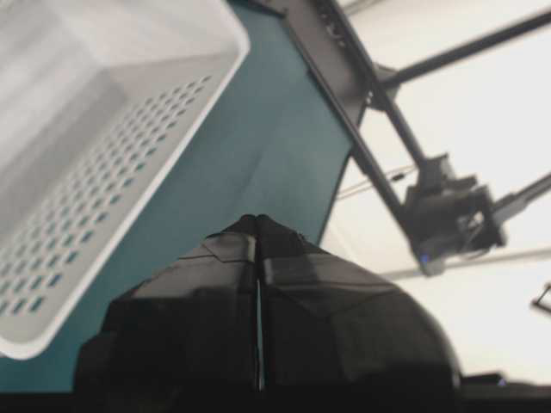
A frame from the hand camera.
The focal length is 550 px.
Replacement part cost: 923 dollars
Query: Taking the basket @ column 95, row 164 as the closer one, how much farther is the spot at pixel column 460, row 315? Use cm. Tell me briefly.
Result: Depth difference is 142 centimetres.
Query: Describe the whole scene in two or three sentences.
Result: A wrist or hand-held gripper camera looks over a flat work surface, with the dark gripper jaws in front at the bottom of the view. A container with rows of holes sits at the left. At the right, metal bars and dark machinery stand against a bright, blurry background.
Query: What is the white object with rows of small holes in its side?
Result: A plastic basket
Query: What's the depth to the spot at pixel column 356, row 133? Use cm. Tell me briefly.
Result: I'd say 80 centimetres.
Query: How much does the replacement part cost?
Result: The replacement part costs 923 dollars.
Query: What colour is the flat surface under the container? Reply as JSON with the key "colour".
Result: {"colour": "teal"}
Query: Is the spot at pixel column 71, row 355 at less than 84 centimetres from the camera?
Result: Yes.
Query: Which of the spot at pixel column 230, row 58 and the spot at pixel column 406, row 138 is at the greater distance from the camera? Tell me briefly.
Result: I'd go with the spot at pixel column 406, row 138.
